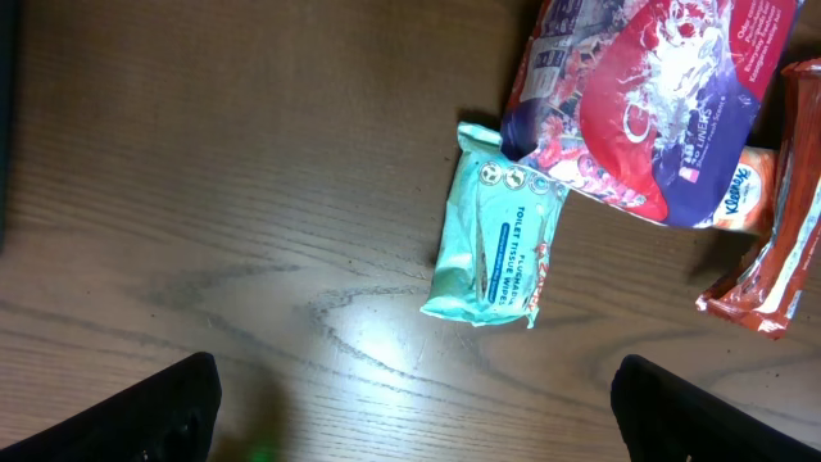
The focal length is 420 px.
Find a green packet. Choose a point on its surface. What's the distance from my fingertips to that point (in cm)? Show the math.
Where the fingertips would meet: at (409, 379), depth ~ 9.5 cm
Green packet: at (506, 200), depth ~ 24.7 cm
Ahead = object depth - fingertip depth = 24.7 - 9.5 = 15.2 cm
Right of the fingertips ~ 5.5 cm
Down from the fingertips ~ -5.2 cm
Straight-line distance = sqrt(ahead**2 + right**2 + down**2) = sqrt(15.2**2 + 5.5**2 + (-5.2)**2) = 17.0 cm
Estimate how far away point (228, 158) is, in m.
0.26
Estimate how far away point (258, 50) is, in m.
0.25
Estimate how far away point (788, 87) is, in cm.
25.4
